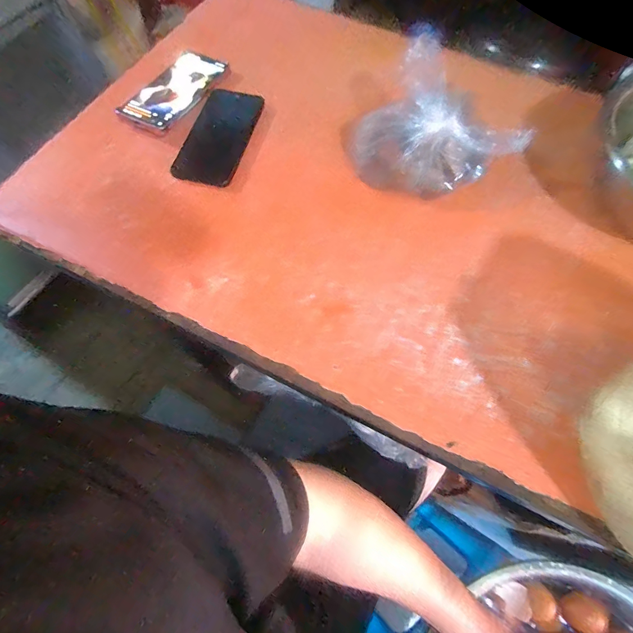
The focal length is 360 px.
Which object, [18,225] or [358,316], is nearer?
[358,316]

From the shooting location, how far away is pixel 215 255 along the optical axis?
41.5 cm

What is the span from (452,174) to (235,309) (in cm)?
29.9

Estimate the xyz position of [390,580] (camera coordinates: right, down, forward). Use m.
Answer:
(0.069, 0.246, 0.336)

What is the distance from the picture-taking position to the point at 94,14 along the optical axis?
929mm

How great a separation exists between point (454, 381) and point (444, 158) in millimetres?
258

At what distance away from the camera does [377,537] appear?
0.331m

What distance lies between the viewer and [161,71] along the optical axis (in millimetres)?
522

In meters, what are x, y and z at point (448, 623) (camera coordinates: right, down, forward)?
(0.129, 0.301, 0.354)

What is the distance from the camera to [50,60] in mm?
876

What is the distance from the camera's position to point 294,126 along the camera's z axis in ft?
1.638

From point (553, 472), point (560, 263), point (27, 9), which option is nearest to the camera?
point (553, 472)

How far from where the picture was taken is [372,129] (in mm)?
435

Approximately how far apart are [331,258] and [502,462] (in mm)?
267

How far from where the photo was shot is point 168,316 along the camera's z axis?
387 millimetres

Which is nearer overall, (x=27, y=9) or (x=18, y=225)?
(x=18, y=225)

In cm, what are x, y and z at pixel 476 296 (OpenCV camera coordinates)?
(17.6, -2.2, 39.8)

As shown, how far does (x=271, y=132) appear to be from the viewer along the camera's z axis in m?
0.484

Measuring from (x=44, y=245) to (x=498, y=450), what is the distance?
53.7 cm

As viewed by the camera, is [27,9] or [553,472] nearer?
[553,472]

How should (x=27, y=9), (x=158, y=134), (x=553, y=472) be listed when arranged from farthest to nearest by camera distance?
(x=27, y=9), (x=158, y=134), (x=553, y=472)

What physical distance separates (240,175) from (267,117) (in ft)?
0.352

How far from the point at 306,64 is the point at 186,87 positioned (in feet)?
0.585
